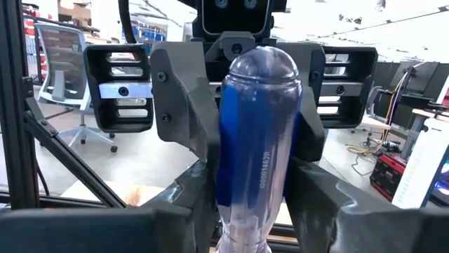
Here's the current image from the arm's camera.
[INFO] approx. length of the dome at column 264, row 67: 2 cm
